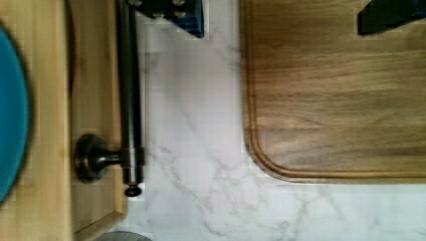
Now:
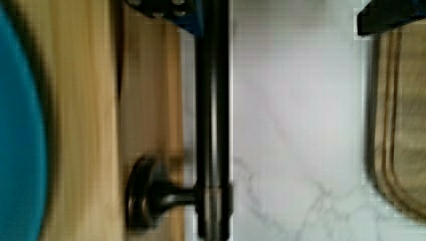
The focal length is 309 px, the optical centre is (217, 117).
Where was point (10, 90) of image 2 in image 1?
[9, 84]
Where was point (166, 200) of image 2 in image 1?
[100, 159]
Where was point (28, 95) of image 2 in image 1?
[19, 84]
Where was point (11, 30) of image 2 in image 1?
[12, 52]
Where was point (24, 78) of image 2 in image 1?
[17, 76]
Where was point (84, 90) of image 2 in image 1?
[50, 85]
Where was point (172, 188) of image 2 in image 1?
[106, 151]
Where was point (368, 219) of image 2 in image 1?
[252, 183]
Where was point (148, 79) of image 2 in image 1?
[94, 88]
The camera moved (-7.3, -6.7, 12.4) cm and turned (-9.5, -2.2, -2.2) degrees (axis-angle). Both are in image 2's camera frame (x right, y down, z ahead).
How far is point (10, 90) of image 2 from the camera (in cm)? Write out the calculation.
Match in image 1: (9, 84)
Lens distortion: small
Without the rotation = (9, 84) rotated by (9.5, 2.2, 2.2) degrees = (22, 24)
Shift in y = 24 − 90 = -66 px
Pixels from centre = 24 − 117 = -93 px
Depth = (focal length × move down − pixels from centre × move ahead) ÷ shift = (309 × (-6.7) − (-93) × 12.4) ÷ (-66) = (-2070.3 − (-1153.2)) ÷ (-66) = -917.1 ÷ (-66) = 13.9 cm
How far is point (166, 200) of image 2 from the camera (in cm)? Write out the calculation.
Match in image 1: (100, 159)
Lens distortion: small
Without the rotation = (100, 159) rotated by (9.5, 2.2, 2.2) degrees = (114, 103)
Shift in y = 103 − 200 = -97 px
Pixels from centre = 103 − 117 = -14 px
Depth = (focal length × move down − pixels from centre × move ahead) ÷ shift = (309 × (-6.7) − (-14) × 12.4) ÷ (-97) = (-2070.3 − (-173.6)) ÷ (-97) = -1896.7 ÷ (-97) = 19.6 cm
